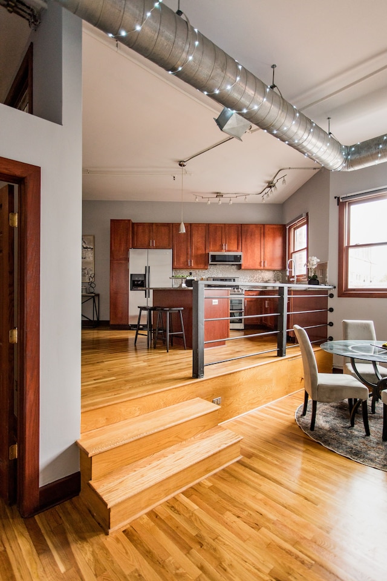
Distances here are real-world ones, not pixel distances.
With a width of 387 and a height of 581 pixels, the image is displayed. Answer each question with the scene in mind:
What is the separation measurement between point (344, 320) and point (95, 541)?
145 inches

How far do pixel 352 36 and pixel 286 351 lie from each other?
3.43 meters

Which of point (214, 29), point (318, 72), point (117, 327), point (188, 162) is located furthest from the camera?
point (117, 327)

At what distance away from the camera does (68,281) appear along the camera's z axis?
2.09 meters

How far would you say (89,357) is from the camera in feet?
13.3

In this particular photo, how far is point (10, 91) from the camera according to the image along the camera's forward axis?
3094 millimetres

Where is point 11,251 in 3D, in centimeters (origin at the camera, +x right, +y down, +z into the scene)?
(-115, -25, 202)

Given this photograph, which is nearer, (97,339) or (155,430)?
(155,430)

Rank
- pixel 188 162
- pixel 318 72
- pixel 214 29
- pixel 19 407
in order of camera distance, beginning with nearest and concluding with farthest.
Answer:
1. pixel 19 407
2. pixel 214 29
3. pixel 318 72
4. pixel 188 162

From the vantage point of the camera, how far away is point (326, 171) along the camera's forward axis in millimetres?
5242

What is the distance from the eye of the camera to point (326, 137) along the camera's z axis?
138 inches

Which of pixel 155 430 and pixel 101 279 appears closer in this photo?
pixel 155 430

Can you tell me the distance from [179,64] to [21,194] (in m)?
1.34

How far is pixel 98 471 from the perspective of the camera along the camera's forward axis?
2.00 m

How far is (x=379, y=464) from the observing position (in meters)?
2.46

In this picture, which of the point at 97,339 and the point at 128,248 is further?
the point at 128,248

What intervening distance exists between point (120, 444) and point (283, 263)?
20.1 ft

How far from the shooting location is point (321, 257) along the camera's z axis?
536 centimetres

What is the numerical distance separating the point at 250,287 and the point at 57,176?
198 inches

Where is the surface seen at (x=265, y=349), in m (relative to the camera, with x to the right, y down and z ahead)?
(1.06, 0.87, 4.71)

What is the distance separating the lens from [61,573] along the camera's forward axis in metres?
1.49

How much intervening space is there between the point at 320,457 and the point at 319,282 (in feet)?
10.6

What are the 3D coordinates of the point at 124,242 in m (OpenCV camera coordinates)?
(-1.52, -1.04, 7.00)
